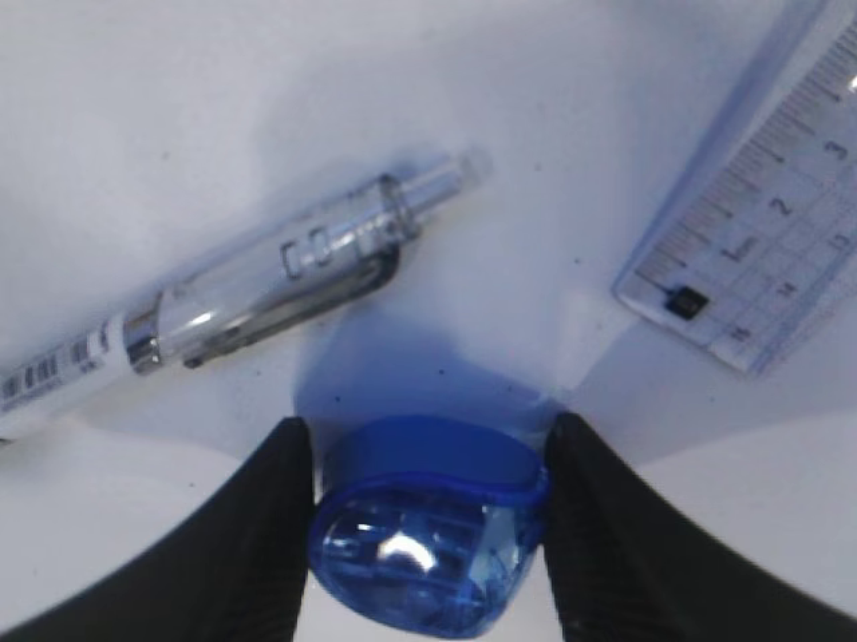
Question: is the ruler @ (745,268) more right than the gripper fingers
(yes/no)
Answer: Yes.

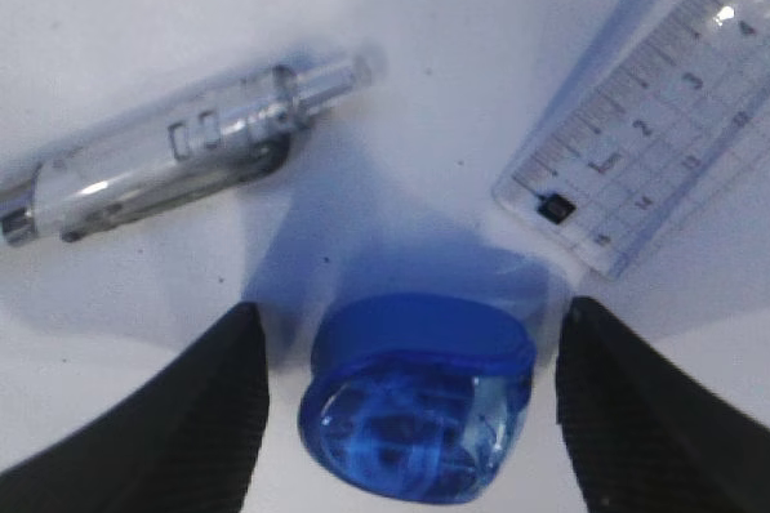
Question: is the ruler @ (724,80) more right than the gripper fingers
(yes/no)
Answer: Yes.

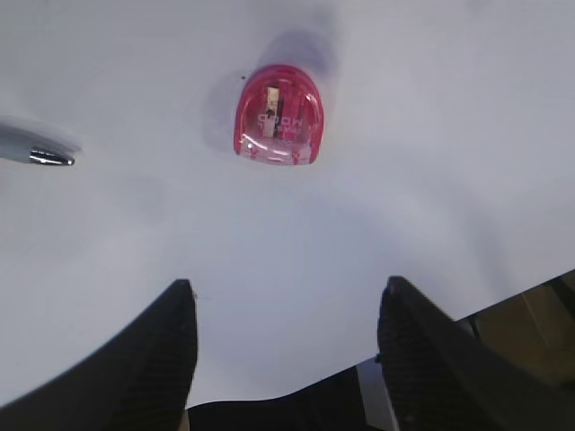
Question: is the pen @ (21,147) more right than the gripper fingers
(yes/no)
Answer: No.

